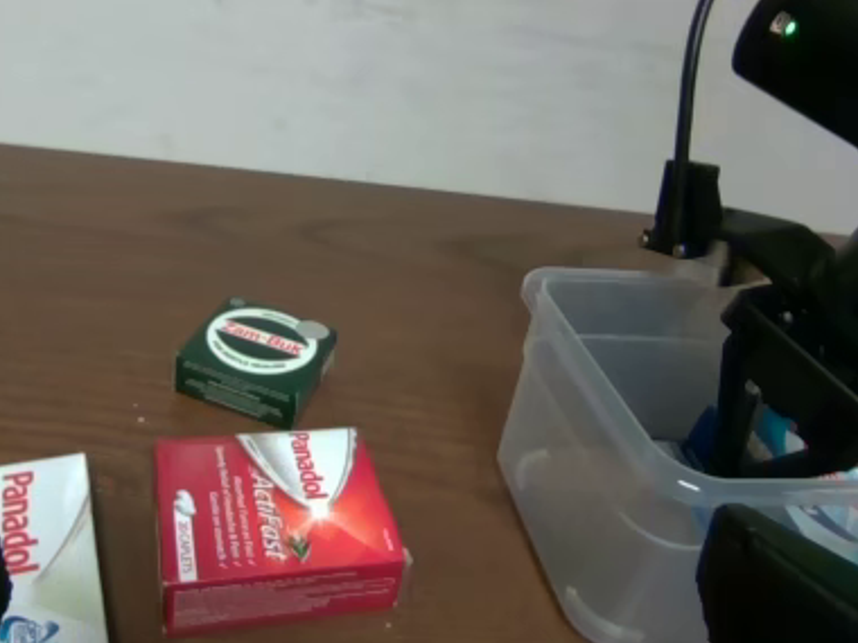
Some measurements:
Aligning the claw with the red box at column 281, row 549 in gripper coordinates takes 0.019 metres to the left and 0.126 metres down.
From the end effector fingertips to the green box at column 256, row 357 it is 0.268 metres.
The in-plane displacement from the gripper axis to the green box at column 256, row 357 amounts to 0.039 metres to the left and 0.116 metres down.
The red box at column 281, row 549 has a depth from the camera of 0.261 metres.
